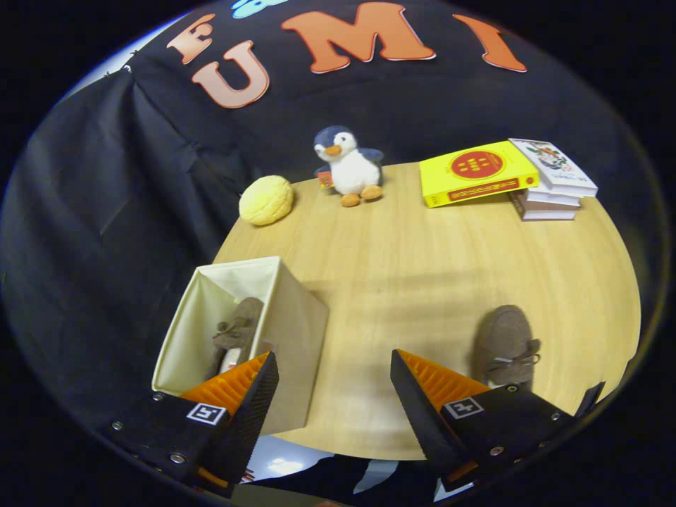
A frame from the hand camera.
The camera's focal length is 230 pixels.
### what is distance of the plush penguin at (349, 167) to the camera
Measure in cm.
Somewhere near 51.4 centimetres.

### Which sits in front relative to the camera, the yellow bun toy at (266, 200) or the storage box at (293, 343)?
Looks like the storage box.

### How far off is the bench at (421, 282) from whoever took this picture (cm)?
37.3 centimetres or so.

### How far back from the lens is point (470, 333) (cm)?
Around 28.3 centimetres.

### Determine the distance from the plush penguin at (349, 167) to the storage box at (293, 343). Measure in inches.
~17.6 inches

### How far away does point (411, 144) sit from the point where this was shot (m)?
Estimated at 0.623 metres.

